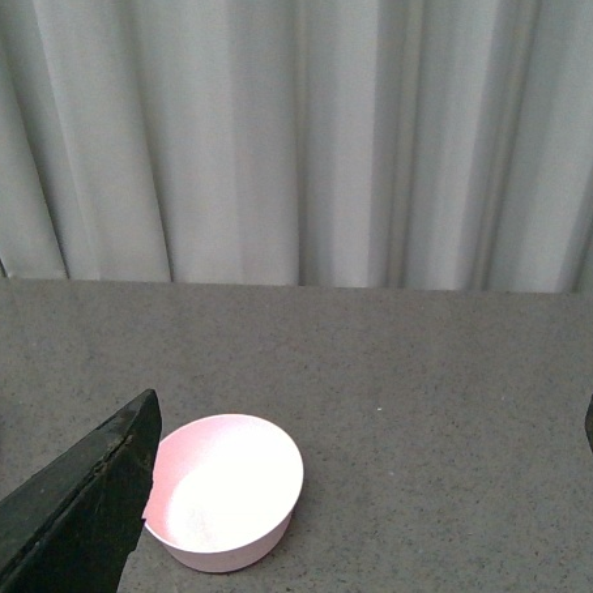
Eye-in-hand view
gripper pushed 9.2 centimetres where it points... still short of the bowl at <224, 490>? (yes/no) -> Yes
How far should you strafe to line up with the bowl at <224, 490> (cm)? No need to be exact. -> 9 centimetres left
